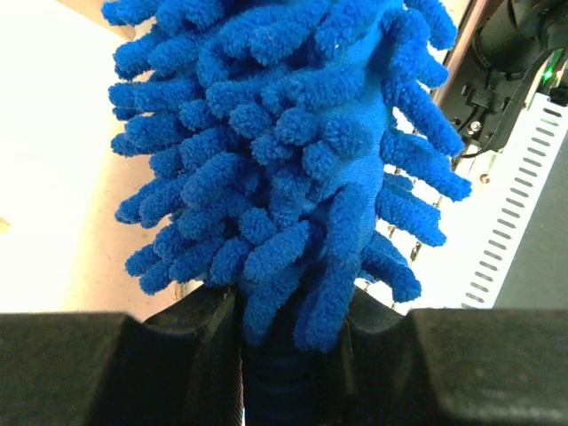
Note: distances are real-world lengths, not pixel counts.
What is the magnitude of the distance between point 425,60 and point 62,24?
459 mm

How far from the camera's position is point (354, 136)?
76mm

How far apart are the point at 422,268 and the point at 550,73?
234mm

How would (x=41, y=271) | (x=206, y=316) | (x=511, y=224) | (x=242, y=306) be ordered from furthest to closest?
(x=41, y=271) > (x=511, y=224) > (x=242, y=306) > (x=206, y=316)

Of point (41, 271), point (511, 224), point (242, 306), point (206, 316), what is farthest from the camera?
point (41, 271)

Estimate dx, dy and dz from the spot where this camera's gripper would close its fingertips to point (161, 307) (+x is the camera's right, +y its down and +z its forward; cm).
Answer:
(-12.1, 7.8, 20.1)

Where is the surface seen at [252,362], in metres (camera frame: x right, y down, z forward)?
(-0.009, 0.043, 0.099)

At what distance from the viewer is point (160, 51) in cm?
9.1

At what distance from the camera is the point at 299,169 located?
8.2 centimetres

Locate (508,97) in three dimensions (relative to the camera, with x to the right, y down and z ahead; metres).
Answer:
(0.217, -0.112, 0.334)

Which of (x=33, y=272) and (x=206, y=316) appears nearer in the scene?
(x=206, y=316)

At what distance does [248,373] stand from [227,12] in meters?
0.098

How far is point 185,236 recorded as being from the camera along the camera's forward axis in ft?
0.308

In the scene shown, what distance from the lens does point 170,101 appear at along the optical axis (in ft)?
0.308

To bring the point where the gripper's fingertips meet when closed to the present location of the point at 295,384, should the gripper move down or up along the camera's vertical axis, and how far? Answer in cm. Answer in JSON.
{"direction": "down", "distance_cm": 3.0}

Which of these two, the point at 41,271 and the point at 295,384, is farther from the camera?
the point at 41,271

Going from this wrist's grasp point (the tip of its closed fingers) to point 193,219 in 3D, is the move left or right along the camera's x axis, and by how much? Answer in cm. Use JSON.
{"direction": "left", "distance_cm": 2.2}

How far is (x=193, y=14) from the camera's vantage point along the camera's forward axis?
0.282 feet

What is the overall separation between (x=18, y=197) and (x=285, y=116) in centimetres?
41.6

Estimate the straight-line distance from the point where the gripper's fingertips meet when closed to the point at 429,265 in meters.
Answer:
0.233

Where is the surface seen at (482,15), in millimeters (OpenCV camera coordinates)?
(200, -199, 348)

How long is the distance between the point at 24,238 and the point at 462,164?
0.461m

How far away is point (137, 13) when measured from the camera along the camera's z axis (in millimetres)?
94

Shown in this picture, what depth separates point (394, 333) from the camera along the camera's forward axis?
0.137ft

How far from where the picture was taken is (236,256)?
0.094m

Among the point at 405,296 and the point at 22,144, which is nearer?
the point at 405,296
